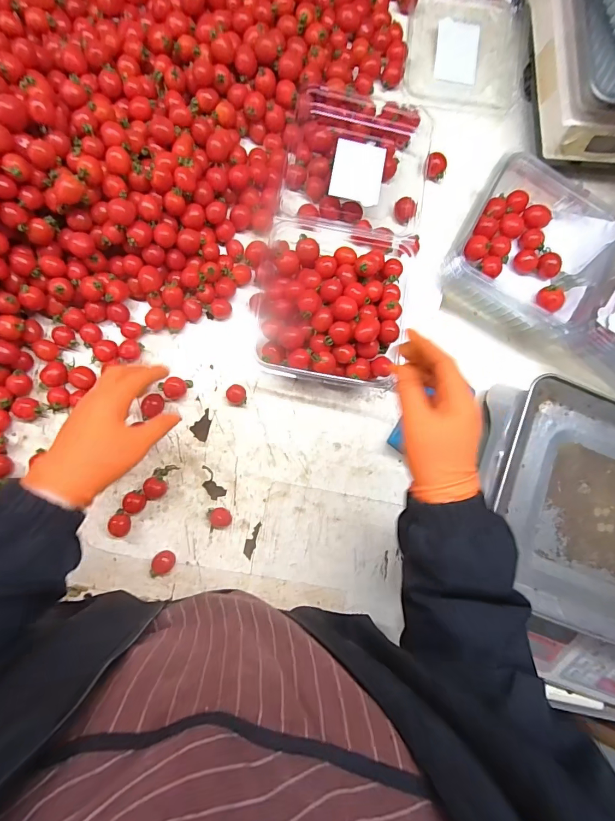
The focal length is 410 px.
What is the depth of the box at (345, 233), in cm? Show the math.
Edge pixels: (367, 101), (313, 378)
Real size: about 34.8 cm
Apparent size = sqrt((367 - 313)^2 + (378 - 101)^2) = 282 px
Distance = focal length * real size / apparent size = 410 * 34.8 / 282 = 50.6 cm
